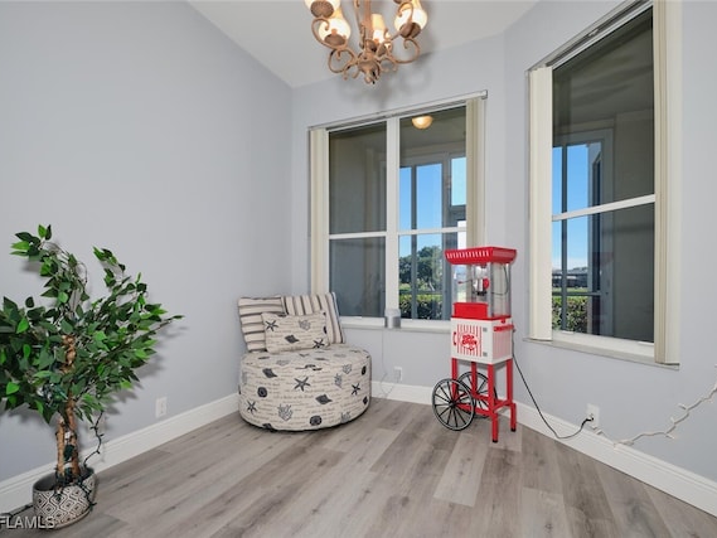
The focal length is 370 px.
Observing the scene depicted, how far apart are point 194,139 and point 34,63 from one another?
3.01 feet

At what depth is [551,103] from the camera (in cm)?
257

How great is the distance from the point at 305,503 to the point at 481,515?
2.64 feet

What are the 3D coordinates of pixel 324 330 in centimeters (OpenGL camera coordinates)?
(-28, -51, -308)

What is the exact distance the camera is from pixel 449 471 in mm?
1991

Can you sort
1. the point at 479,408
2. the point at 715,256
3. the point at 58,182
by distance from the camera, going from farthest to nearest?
the point at 479,408 → the point at 58,182 → the point at 715,256

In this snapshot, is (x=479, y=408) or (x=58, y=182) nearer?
(x=58, y=182)

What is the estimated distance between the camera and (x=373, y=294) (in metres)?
3.50

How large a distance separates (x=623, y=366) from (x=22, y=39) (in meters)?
3.45

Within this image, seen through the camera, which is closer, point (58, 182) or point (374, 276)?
point (58, 182)

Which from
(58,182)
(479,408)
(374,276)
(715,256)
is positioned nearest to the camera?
(715,256)

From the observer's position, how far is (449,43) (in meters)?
2.99

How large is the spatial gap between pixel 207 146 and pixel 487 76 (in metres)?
2.23

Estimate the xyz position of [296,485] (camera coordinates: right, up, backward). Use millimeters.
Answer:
(-310, -1101, -1889)

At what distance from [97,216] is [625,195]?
3047mm

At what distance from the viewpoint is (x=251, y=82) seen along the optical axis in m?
3.21

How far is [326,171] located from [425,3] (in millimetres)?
1607

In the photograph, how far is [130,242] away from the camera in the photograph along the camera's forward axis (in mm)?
2256

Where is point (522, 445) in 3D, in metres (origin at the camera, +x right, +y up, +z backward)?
(1.04, -1.11, -2.29)

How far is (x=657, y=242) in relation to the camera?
1.82 metres

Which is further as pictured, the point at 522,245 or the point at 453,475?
the point at 522,245

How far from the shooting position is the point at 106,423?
2111 mm

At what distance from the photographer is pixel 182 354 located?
2.55 metres
